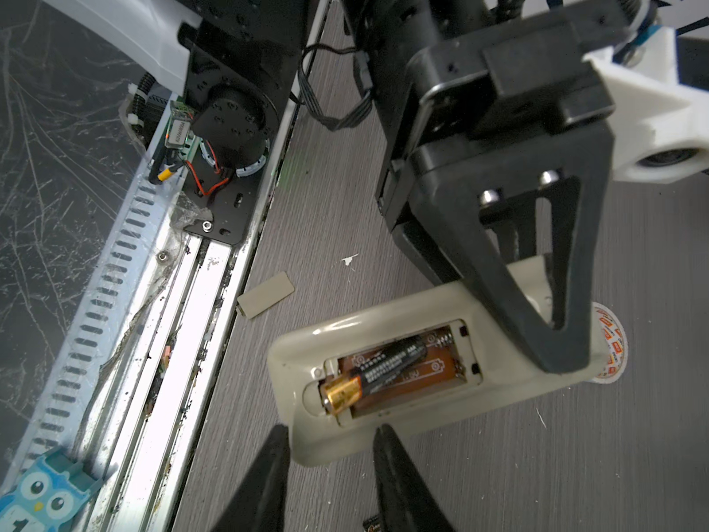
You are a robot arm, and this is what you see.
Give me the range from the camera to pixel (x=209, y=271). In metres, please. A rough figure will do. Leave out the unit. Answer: 0.29
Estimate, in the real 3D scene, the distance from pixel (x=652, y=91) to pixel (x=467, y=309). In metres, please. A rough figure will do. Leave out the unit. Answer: 0.11
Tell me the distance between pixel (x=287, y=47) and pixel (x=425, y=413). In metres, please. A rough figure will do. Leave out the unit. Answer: 0.17
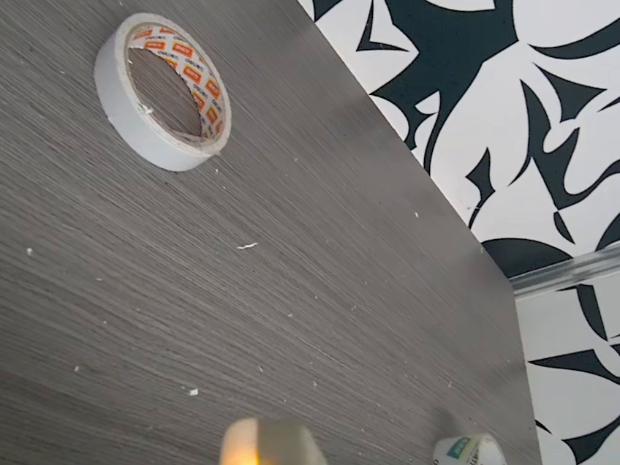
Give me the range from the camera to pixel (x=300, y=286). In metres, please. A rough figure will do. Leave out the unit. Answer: 0.40
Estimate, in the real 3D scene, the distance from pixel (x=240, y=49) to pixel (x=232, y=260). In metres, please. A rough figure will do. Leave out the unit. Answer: 0.20
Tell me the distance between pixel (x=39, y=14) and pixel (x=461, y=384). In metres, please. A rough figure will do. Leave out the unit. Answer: 0.56
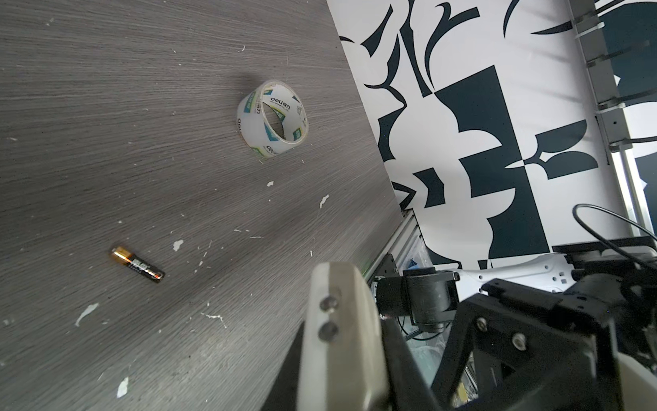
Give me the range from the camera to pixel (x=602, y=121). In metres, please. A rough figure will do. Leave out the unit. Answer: 0.46
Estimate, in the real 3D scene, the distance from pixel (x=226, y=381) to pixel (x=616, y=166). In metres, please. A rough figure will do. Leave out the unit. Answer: 0.72
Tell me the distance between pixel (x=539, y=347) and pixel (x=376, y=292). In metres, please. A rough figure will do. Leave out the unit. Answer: 0.37
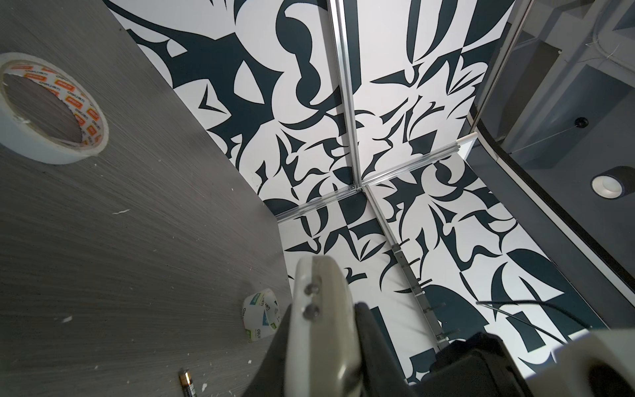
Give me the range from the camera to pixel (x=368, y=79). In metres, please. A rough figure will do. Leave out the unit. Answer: 0.68
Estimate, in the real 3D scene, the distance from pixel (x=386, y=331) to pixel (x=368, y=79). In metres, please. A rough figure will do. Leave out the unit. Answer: 0.79
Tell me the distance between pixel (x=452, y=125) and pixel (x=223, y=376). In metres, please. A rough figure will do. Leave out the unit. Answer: 1.12
